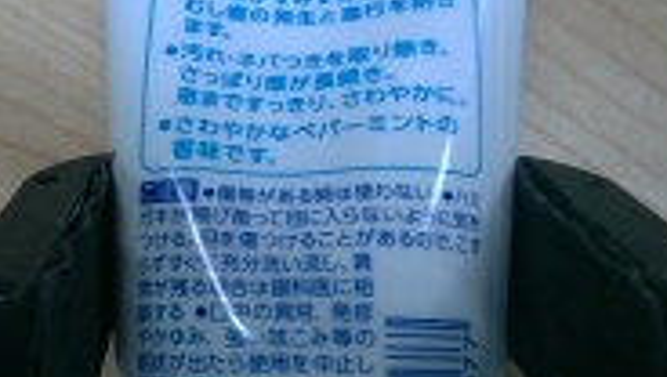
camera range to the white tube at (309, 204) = 9.1 cm.
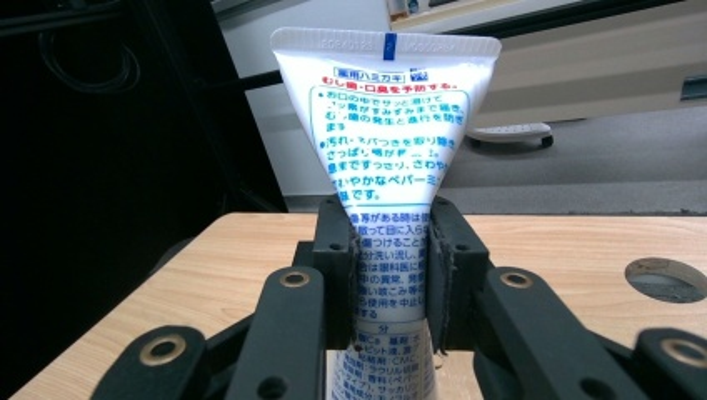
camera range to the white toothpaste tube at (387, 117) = 9.5 cm.
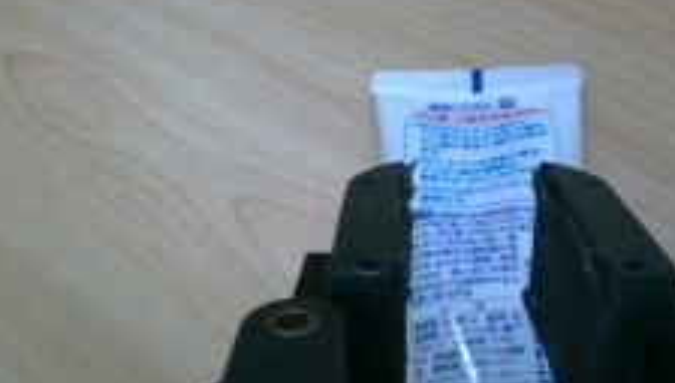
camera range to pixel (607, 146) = 18.1 cm.
